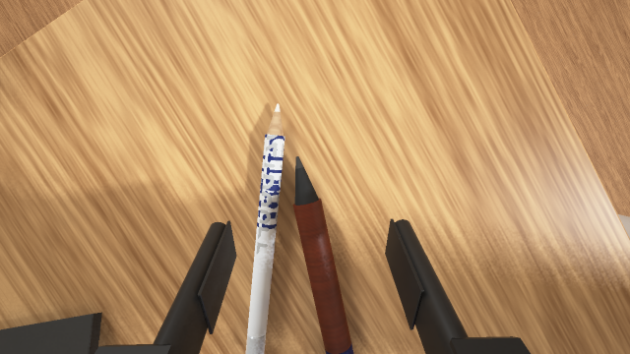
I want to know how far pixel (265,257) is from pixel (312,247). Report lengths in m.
0.027
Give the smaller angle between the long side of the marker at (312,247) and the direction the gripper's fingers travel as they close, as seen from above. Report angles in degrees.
79
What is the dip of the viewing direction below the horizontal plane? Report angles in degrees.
84
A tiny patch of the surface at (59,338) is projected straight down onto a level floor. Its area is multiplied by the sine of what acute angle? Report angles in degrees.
64
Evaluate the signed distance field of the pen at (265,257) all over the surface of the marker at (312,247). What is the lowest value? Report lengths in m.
0.007
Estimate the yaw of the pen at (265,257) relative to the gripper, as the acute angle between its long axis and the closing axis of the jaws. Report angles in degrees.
83
